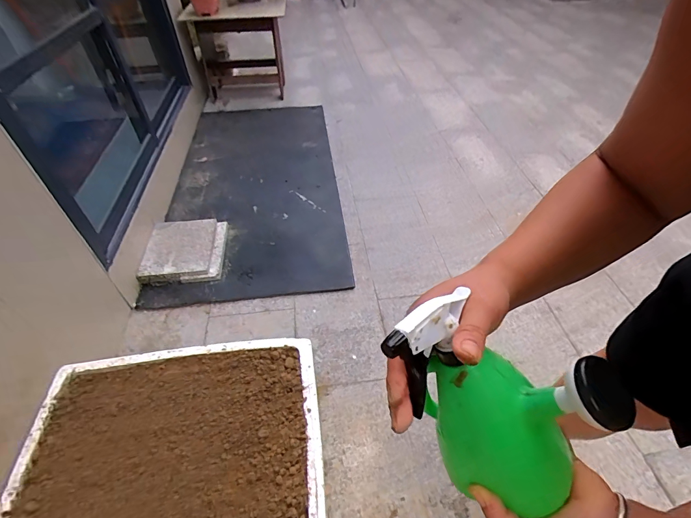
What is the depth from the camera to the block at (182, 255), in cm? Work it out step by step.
Opposite edges: (145, 251), (225, 251)
Real span across the view ≈ 32.6 cm
Apparent span = 225 − 145 = 80 px
Focal length ≈ 360 px
Distance from the camera = focal length × real span ÷ apparent span = 360 × 32.6 ÷ 80 = 146.7 cm
